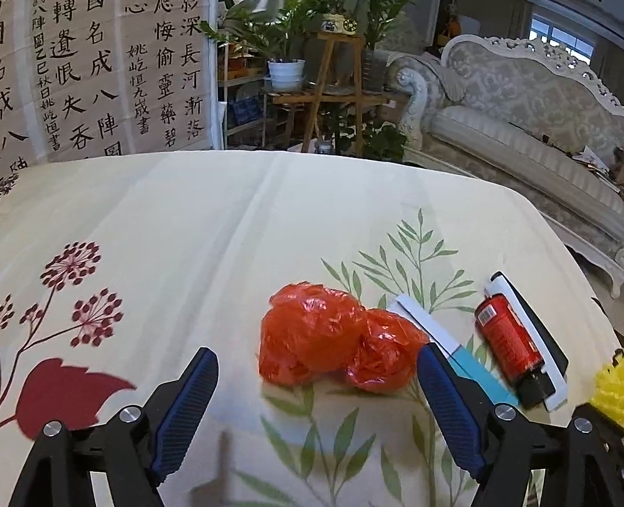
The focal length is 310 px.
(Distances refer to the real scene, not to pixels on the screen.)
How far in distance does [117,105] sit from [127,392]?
910 millimetres

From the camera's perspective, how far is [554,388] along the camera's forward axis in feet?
0.367

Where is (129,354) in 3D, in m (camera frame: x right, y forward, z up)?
(-0.096, 0.133, -0.051)

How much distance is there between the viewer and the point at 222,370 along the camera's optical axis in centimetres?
13.4

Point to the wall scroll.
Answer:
[64, 54]

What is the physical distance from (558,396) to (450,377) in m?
0.113

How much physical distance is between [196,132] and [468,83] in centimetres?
177.9

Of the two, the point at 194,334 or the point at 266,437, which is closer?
the point at 266,437

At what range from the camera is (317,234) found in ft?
0.717

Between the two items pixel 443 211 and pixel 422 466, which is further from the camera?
pixel 443 211

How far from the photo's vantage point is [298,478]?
3.88 inches

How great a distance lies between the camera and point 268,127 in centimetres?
148.9

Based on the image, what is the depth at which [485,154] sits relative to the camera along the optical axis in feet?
4.257

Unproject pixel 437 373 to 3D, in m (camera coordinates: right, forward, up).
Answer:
(0.043, 0.091, -0.040)

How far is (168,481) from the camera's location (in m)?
0.089

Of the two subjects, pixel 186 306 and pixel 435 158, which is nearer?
pixel 186 306

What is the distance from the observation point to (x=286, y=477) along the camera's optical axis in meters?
0.099

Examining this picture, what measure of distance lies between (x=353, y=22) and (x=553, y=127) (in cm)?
143.7

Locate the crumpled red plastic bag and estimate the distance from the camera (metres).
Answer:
(335, 339), 0.109 metres
